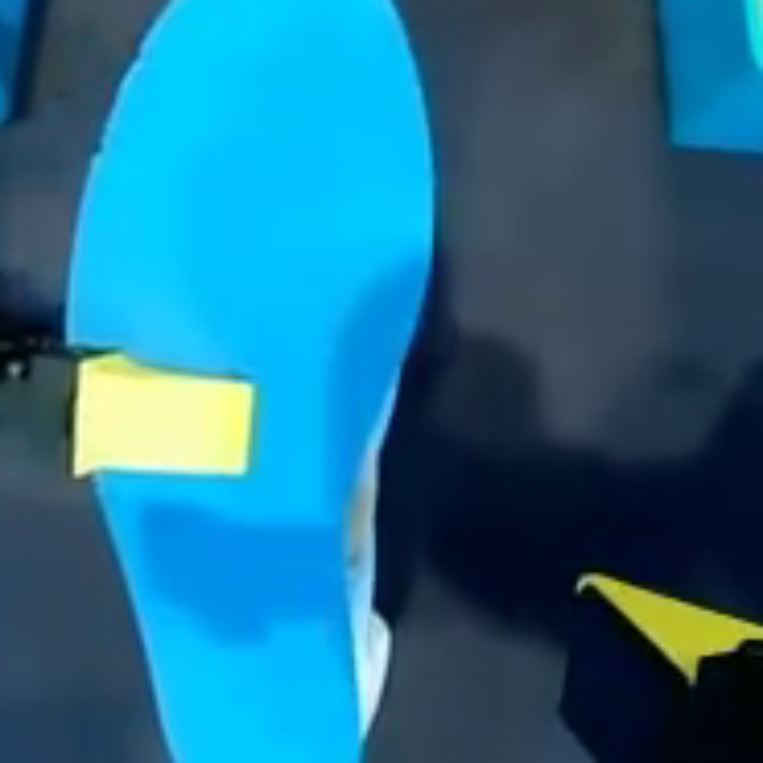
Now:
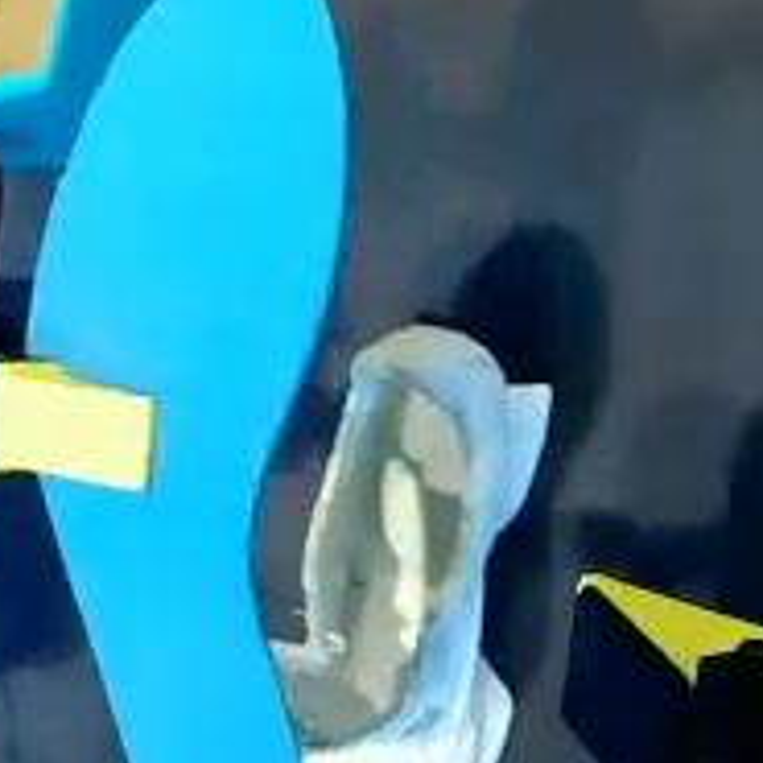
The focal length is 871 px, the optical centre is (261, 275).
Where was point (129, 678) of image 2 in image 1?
[184, 661]
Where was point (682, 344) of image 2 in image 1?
[522, 294]
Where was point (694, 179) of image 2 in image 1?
[529, 145]
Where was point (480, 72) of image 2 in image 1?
hidden
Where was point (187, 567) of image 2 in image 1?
[276, 543]
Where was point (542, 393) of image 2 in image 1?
hidden
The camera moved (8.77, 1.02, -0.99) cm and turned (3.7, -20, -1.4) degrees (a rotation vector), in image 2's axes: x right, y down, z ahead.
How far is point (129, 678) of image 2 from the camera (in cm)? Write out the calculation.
Match in image 1: (184, 661)
Lens distortion: too large to triangulate
Depth by eye ≈ 21.9 cm
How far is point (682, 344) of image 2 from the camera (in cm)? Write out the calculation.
Match in image 1: (522, 294)
Lens distortion: too large to triangulate
Depth by eye ≈ 40.9 cm
